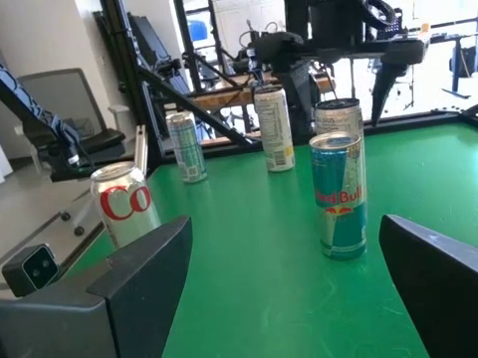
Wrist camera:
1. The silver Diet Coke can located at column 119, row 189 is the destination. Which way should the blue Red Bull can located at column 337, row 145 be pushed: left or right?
left
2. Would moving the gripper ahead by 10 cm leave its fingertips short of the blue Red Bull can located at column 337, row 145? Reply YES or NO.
YES
